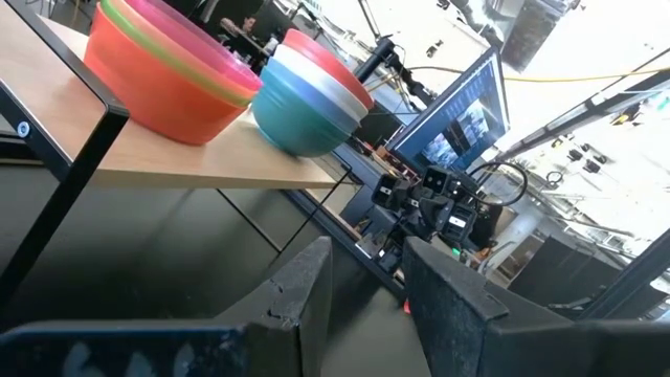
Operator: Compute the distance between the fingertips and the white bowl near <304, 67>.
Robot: 329 millimeters
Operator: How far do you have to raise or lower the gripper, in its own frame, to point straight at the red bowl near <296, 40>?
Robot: 88 millimeters up
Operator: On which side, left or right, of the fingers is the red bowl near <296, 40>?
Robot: left
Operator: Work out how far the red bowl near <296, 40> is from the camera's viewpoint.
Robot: 403 millimeters
